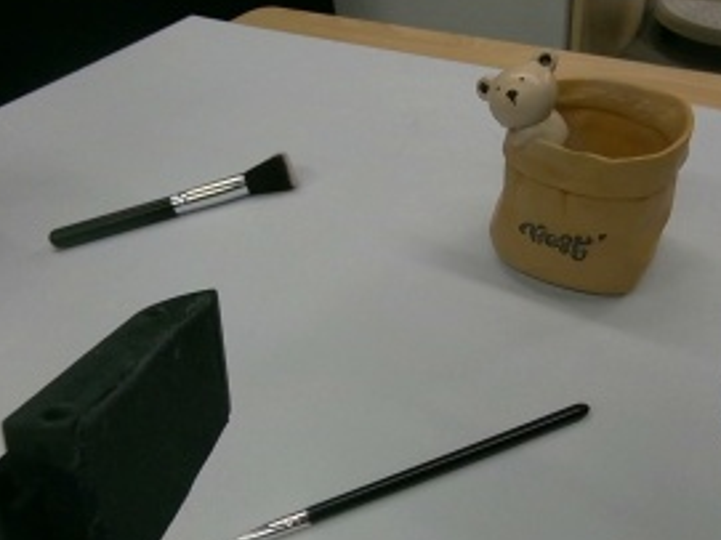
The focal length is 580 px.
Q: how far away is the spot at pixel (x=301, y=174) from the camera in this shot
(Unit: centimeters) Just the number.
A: 38.1
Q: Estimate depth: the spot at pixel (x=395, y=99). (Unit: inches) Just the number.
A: 17.3
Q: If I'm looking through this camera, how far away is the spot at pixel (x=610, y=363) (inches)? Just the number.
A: 9.2
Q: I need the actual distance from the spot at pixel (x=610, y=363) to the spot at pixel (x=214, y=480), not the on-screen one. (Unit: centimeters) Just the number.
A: 16.7
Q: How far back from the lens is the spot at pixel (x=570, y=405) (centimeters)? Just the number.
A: 22.3
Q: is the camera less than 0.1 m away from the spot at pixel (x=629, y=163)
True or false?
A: false
